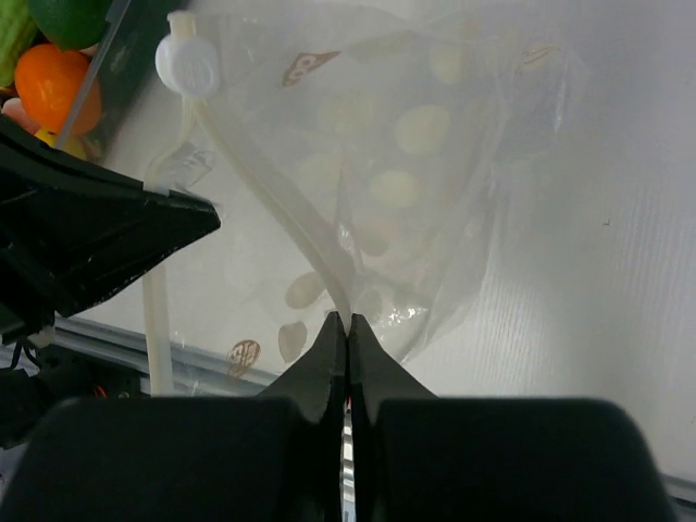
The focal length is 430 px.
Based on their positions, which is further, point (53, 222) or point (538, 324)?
point (538, 324)

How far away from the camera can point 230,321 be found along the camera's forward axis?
18.79 inches

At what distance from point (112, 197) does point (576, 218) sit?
12.35 inches

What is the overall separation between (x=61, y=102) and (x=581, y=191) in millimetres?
473

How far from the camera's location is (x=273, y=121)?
410 millimetres

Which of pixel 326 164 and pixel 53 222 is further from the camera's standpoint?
pixel 326 164

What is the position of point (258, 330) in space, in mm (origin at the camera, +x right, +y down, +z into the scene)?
(-102, 70, 461)

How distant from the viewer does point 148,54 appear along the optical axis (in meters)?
0.43

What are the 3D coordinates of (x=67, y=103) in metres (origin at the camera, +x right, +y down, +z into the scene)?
(-0.275, -0.156, 0.407)

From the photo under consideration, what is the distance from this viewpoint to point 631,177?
31.0cm

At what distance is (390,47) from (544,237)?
0.20 meters

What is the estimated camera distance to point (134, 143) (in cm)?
48.9

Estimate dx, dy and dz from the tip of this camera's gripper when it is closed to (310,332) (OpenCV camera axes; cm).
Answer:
(-4.0, 4.7, 27.6)

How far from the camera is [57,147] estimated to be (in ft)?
1.37

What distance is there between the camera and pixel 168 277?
504 millimetres

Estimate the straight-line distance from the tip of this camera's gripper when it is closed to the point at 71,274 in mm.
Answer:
129

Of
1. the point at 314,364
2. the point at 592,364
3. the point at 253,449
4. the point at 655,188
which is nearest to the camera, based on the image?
the point at 253,449

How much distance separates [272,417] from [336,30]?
401 mm

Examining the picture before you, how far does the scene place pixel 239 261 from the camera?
458 mm

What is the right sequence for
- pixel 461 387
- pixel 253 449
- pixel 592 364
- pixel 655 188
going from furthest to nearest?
pixel 461 387, pixel 592 364, pixel 655 188, pixel 253 449

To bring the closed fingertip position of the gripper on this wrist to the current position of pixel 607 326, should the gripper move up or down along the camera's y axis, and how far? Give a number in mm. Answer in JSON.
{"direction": "down", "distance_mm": 29}

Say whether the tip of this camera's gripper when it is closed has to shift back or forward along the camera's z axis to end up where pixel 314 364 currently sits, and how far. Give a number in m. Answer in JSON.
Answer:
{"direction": "back", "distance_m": 0.053}

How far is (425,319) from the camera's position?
1.249 feet

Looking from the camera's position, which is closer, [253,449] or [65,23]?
[253,449]

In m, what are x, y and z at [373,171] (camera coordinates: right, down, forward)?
(0.019, -0.084, 0.379)

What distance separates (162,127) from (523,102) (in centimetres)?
37.2

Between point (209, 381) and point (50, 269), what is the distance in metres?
0.36
